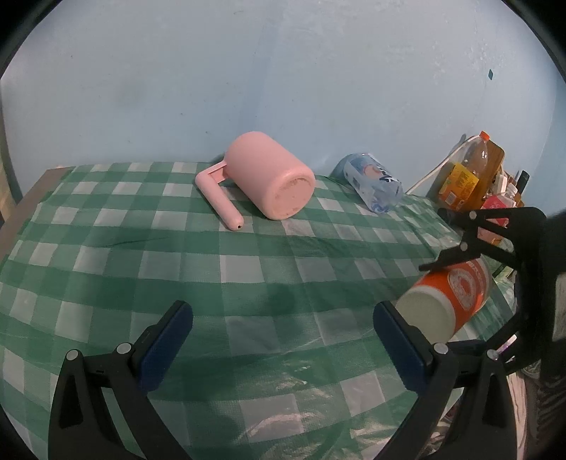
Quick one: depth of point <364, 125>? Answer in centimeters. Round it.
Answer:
I'd say 34 centimeters.
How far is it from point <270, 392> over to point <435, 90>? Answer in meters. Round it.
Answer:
roughly 0.57 meters
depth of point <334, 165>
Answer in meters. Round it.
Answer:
Roughly 0.39 meters.
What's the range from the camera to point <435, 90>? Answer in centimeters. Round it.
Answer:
Roughly 29 centimeters from the viewpoint.
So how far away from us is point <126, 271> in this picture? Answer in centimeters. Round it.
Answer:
Somewhere near 15 centimeters.
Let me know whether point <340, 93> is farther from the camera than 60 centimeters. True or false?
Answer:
false
